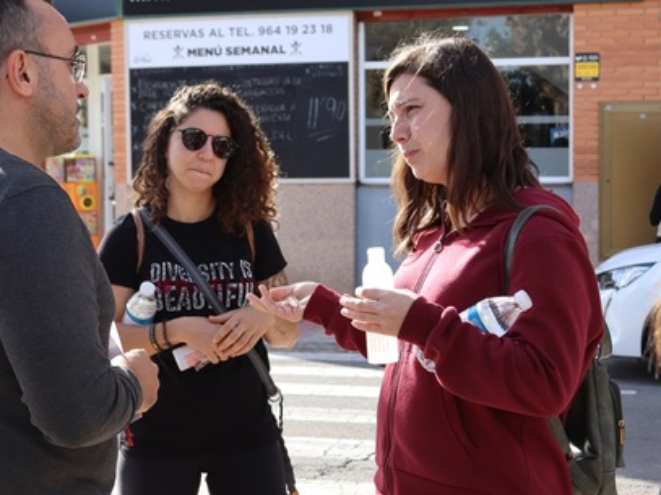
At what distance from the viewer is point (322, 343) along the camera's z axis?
39.3ft

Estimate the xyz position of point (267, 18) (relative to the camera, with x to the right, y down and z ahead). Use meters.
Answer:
(-0.79, -2.85, 14.24)

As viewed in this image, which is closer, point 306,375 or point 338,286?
point 306,375

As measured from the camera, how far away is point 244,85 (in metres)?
14.3

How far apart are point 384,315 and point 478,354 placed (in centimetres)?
22

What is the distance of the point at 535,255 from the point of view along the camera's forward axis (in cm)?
261

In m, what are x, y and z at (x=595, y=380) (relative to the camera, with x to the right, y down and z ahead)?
(0.66, 0.33, 2.90)

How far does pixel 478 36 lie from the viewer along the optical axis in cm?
1419

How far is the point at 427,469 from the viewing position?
2.71m

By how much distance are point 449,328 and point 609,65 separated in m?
11.7

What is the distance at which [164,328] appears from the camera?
350cm

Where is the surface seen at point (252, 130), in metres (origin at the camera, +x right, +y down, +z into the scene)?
(-0.27, -0.40, 3.95)

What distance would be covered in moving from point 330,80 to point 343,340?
440 inches

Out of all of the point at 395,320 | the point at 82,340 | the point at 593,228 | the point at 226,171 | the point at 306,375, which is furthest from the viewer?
the point at 593,228

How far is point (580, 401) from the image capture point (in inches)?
113

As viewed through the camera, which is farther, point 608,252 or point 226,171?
point 608,252

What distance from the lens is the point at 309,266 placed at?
1438 cm

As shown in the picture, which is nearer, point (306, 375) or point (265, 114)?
point (306, 375)

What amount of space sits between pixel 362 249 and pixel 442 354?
11674 millimetres

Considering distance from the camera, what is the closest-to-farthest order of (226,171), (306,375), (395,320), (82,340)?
(82,340) < (395,320) < (226,171) < (306,375)

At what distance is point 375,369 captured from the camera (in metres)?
10.8

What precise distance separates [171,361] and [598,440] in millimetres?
1374

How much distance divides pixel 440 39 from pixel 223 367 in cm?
125
